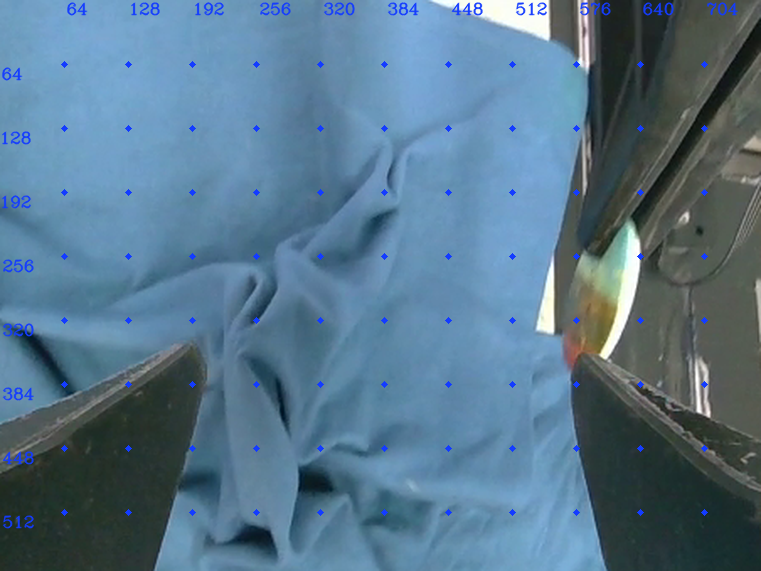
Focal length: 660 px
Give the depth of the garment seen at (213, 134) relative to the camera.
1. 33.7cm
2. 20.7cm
1
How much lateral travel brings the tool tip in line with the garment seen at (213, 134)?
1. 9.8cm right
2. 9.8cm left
2
